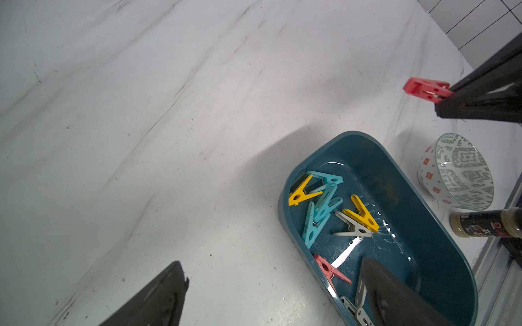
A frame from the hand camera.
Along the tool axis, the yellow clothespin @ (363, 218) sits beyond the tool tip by 13.6 centimetres.
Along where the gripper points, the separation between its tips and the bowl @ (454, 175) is 22.5 centimetres.
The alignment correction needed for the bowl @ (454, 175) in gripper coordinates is 34.3 centimetres to the right and 8.2 centimetres down.
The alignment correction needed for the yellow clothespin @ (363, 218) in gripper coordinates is 13.7 centimetres to the right and 9.4 centimetres down.
